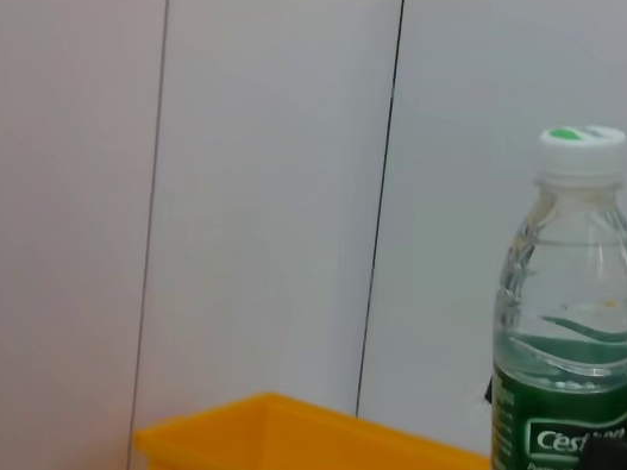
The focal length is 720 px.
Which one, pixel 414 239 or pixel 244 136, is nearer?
pixel 244 136

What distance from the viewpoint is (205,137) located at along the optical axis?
21.50 inches

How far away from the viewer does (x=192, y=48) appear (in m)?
0.522

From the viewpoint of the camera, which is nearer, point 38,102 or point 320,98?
point 38,102

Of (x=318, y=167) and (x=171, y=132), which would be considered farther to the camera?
(x=318, y=167)

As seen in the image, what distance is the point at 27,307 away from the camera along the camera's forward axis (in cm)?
42.3

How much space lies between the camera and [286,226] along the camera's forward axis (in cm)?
66.8

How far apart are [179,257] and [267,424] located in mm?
144

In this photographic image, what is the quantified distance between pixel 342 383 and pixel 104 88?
480mm

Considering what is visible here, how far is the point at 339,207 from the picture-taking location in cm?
76.2

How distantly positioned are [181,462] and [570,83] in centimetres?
56.3

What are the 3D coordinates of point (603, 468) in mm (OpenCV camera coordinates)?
(122, 98, 302)

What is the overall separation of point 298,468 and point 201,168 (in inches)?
9.24

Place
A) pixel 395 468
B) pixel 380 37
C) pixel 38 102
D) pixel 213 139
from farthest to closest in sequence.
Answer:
pixel 380 37 > pixel 213 139 > pixel 395 468 > pixel 38 102

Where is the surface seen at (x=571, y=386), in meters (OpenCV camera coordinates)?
(0.106, 0.062, 0.296)

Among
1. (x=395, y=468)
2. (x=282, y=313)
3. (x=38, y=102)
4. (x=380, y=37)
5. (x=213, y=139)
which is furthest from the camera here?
(x=380, y=37)

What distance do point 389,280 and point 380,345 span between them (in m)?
0.079

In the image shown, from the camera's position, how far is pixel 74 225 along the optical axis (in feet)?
1.461

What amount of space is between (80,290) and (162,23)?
0.608 ft

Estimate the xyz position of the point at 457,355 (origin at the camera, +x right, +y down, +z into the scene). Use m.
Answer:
(0.163, 0.136, 0.815)

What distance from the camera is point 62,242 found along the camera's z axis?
439 millimetres

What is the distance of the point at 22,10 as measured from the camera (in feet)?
1.301

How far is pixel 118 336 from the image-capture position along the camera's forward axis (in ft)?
1.611
